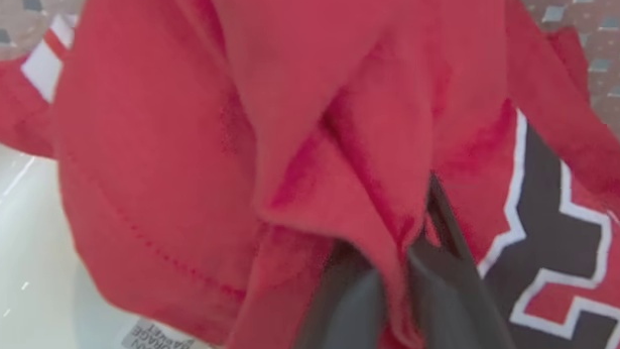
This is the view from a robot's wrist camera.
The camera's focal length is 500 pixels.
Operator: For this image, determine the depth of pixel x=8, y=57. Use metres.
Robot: 0.170 m
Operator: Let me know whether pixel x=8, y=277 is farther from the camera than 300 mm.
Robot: no
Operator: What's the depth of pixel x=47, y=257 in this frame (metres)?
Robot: 0.190 m
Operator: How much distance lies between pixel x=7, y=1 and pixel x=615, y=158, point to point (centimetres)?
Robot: 18.3 cm
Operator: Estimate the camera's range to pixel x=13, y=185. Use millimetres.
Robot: 186 mm
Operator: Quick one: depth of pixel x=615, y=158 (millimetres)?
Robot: 137 mm
